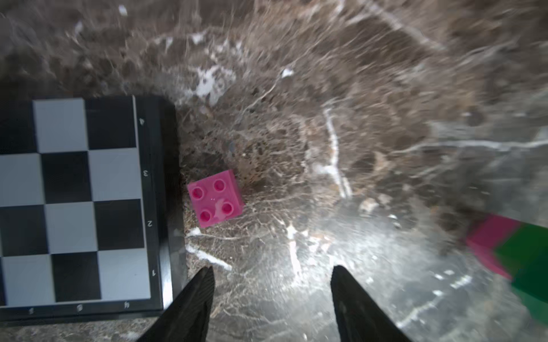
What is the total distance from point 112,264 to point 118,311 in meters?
0.031

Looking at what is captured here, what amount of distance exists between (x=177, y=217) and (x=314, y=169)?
0.113m

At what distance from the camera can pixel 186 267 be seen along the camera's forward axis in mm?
160

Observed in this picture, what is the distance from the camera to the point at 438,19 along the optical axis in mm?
153

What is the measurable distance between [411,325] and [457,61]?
210mm

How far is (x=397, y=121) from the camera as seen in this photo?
0.157 meters

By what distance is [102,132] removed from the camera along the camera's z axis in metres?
0.125

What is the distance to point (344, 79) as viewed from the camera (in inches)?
6.07

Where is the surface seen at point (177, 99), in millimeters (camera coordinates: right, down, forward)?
(-73, -50, 153)

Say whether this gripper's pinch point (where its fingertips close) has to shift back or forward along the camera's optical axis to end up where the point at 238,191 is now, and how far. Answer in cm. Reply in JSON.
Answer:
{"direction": "forward", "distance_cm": 5.5}

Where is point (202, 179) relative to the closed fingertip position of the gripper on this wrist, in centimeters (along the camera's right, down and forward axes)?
(-4.8, -4.1, 4.1)

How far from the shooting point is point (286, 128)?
0.509 ft

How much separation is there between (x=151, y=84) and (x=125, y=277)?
133 millimetres

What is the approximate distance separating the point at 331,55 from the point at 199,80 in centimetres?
10.6

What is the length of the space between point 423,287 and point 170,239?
8.19 inches

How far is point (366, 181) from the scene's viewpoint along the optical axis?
0.158 m

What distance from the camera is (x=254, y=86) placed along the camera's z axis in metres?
0.153

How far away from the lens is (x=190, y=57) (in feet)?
0.498

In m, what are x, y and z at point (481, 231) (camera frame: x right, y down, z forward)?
(0.177, 0.051, 0.159)

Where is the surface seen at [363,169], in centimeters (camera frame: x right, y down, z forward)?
(7.8, 0.3, 15.8)

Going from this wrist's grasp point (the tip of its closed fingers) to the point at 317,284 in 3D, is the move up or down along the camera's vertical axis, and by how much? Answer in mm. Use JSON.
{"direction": "down", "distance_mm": 43}

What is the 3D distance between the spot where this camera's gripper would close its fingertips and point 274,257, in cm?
6.8
